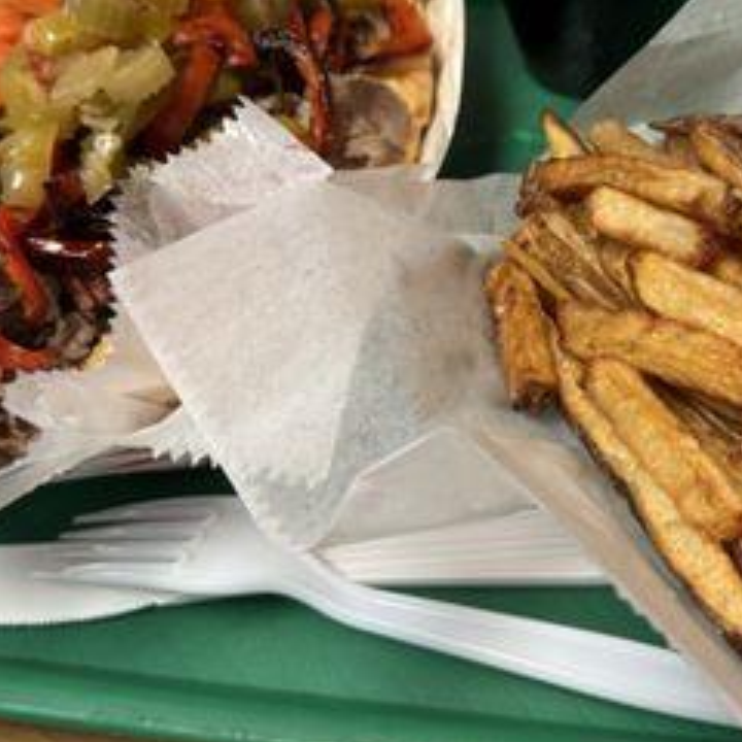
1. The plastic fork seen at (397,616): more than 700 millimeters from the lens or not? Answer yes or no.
No.
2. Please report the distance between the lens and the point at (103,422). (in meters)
About 0.427 meters from the camera.
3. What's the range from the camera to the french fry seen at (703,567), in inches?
Maybe 14.8 inches.
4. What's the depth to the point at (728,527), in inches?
Approximately 15.0 inches.
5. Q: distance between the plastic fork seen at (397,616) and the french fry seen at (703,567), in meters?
The distance is about 0.073 meters.
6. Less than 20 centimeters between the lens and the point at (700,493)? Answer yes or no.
No.
